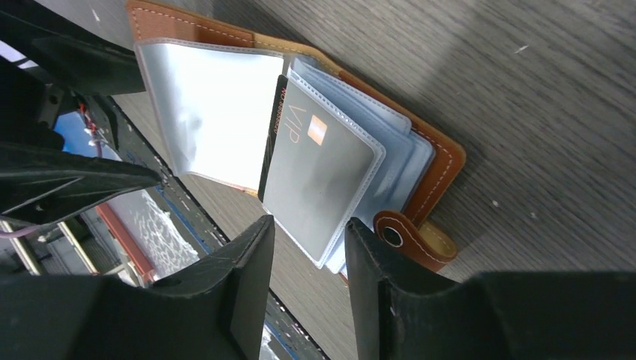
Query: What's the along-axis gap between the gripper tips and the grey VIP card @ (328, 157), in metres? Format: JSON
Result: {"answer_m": 0.012}
